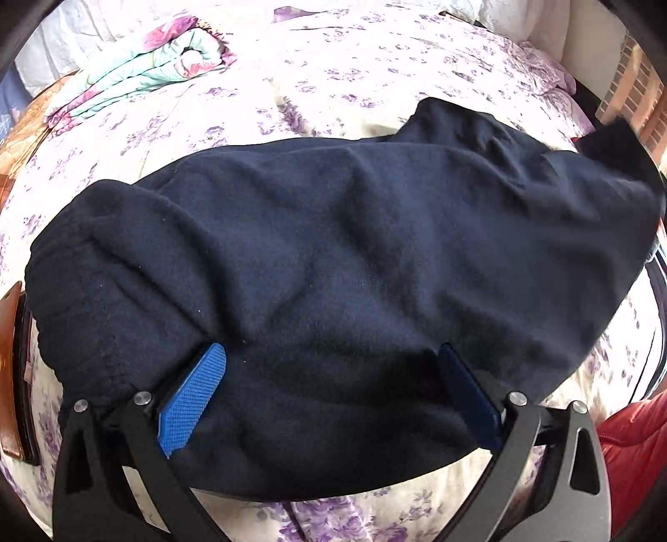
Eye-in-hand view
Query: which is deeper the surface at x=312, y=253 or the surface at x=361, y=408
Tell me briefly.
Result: That's the surface at x=312, y=253.
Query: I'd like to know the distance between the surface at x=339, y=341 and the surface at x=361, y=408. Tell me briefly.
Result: 31 millimeters or so.
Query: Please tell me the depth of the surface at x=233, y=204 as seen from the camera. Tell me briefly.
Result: I'd estimate 114 millimeters.
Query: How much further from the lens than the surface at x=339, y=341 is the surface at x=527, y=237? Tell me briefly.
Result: 27 millimeters farther.
